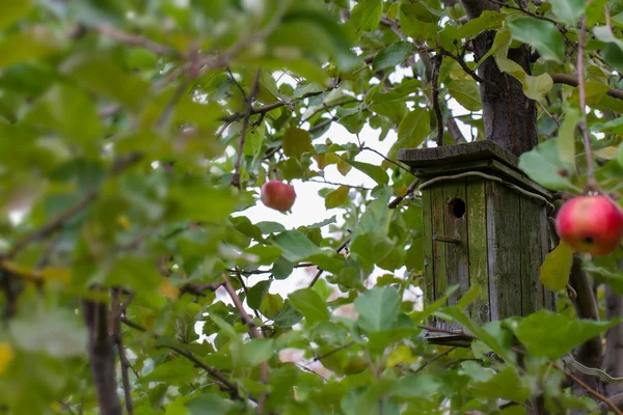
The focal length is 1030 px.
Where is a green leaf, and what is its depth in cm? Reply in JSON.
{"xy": [557, 333], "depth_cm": 105.8}
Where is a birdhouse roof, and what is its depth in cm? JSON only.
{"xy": [468, 162], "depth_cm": 147.7}
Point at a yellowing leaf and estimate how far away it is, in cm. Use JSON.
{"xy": [557, 268], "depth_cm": 134.1}
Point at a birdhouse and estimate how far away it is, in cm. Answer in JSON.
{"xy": [481, 231], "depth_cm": 148.8}
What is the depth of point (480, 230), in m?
1.488
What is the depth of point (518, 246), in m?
1.551
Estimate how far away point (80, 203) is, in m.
0.807
